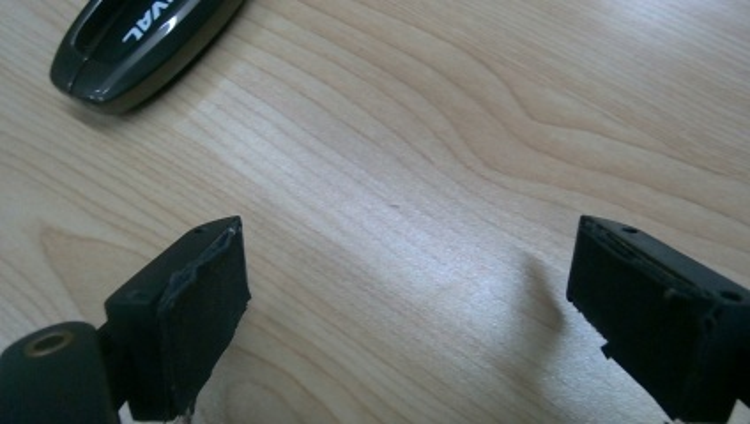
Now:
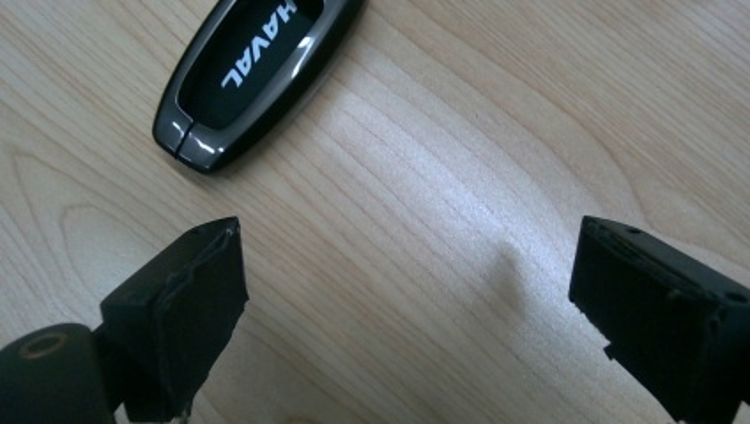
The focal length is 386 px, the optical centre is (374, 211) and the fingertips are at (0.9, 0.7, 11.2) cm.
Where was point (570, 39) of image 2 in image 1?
out of view
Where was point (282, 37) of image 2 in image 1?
out of view
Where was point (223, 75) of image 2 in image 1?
[124, 32]
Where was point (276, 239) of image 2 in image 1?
[192, 176]
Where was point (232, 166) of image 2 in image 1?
[130, 105]
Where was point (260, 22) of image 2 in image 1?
out of view
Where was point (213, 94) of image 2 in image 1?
[111, 45]
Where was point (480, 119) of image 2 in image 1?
[370, 53]
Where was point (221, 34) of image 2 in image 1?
out of view
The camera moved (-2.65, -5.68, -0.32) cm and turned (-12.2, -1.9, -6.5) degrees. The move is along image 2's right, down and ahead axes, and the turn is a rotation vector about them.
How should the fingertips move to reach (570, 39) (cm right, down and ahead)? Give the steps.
Match in image 1: out of view, so can't triangulate
Depth by eye ≈ 13.5 cm
Right of the camera = (x − centre x) × depth / focal length = (570 − 374) × 13.5 / 386 = 6.9 cm
Down from the camera = (y − centre y) × depth / focal length = (39 − 211) × 13.5 / 386 = -6.0 cm
From the fingertips = (right, down, depth) − fingertips = (6.9, -6.0, 13.5) − (0.9, 0.7, 11.2) = (6.0, -6.7, 2.3) cm
Would closing now pinch that exact spot? no
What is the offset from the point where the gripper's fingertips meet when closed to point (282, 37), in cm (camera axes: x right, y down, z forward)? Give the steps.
Match in image 1: out of view, so can't triangulate
Depth by eye ≈ 12.6 cm
Right of the camera = (x − centre x) × depth / focal length = (282 − 374) × 12.6 / 386 = -3.0 cm
Down from the camera = (y − centre y) × depth / focal length = (37 − 211) × 12.6 / 386 = -5.7 cm
From the fingertips = (right, down, depth) − fingertips = (-3.0, -5.7, 12.6) − (0.9, 0.7, 11.2) = (-3.9, -6.4, 1.4) cm
Would closing now pinch that exact spot? no
